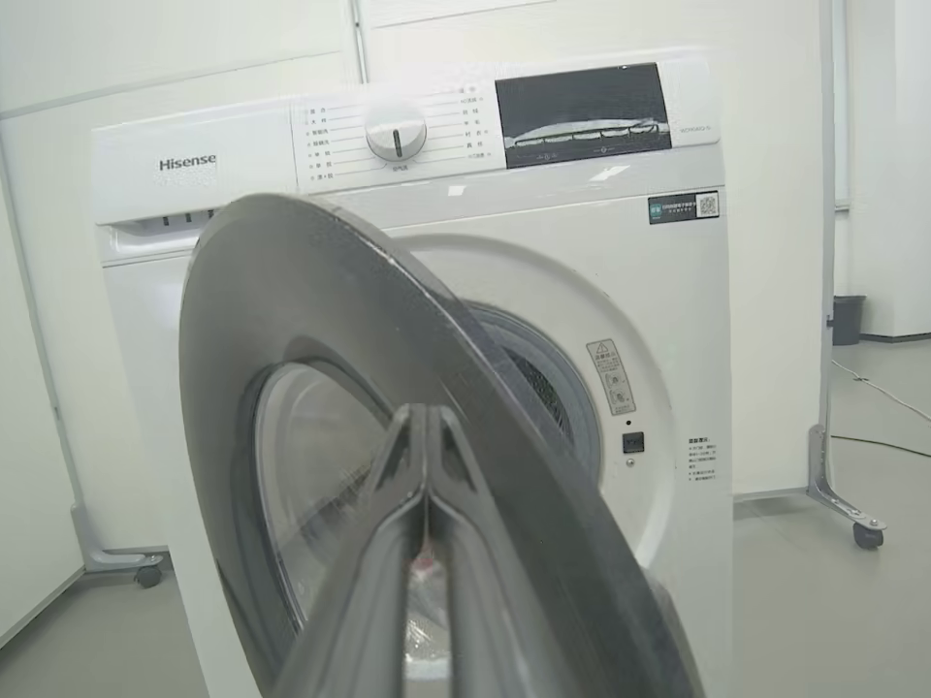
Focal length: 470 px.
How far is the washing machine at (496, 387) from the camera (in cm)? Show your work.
Actual size ≈ 59.4 cm
Endpoints: (136, 411), (730, 372)
Size in the image = √((730 − 136)² + (411 − 372)²) = 595 px
Depth = focal length × actual size / size in the image = 470 × 59.4 / 595 = 46.9 cm
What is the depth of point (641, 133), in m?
0.42
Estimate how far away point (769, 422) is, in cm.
108.5
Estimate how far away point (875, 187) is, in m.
2.46
